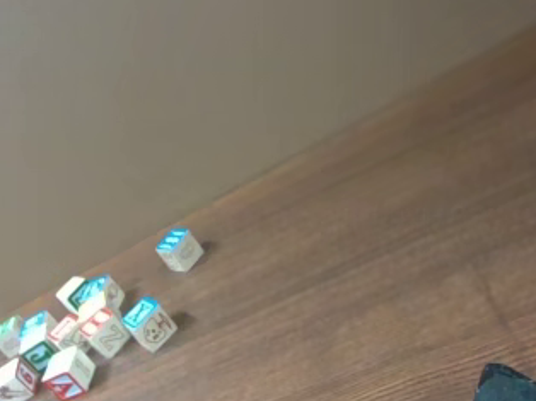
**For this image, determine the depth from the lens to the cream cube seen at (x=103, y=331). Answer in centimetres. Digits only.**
48.8

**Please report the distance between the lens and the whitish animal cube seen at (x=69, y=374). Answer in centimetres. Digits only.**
46.5

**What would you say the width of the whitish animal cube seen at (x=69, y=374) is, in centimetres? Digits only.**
3.9

